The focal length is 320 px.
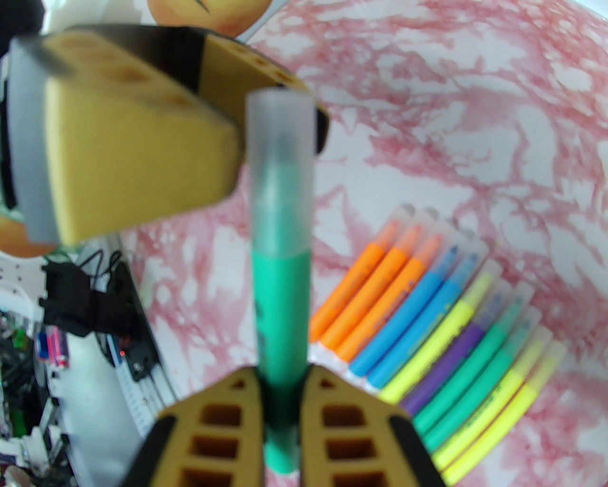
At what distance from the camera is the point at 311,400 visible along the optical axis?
6.9 centimetres

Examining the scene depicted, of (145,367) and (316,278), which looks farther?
(145,367)

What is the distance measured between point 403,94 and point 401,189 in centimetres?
10.6

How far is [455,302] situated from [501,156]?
123 mm

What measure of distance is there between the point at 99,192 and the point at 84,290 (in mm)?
368

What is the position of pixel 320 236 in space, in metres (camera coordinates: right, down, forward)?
(0.031, 0.005, 0.280)

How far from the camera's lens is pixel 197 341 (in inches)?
12.83

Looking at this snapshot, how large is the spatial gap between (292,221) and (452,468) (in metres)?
0.210

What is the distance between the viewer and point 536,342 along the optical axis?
0.143 m

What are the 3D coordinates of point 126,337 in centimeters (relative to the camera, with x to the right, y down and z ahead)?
(-22.6, 15.3, 39.1)

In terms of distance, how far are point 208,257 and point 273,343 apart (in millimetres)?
292

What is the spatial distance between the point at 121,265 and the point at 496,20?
0.631m

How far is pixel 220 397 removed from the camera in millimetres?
71

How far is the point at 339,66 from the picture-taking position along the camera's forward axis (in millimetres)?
337

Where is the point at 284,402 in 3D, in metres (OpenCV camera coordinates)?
(0.000, 0.049, 0.081)

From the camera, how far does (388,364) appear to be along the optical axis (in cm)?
19.7

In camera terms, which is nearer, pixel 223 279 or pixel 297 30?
pixel 223 279

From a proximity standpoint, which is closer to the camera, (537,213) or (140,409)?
(537,213)

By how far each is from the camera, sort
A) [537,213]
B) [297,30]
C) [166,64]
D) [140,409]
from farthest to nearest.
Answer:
1. [297,30]
2. [140,409]
3. [537,213]
4. [166,64]

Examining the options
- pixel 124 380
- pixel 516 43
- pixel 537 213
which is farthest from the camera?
pixel 124 380

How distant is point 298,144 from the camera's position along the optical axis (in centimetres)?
6.3

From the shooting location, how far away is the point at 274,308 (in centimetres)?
7.3

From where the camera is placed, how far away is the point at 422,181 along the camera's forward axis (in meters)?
0.240
